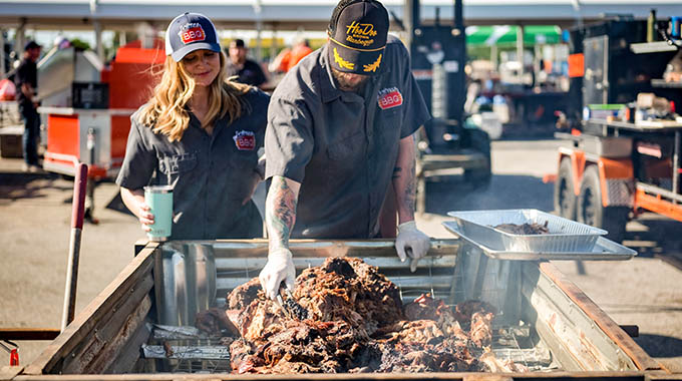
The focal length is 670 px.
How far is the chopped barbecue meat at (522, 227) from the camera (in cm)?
310.5
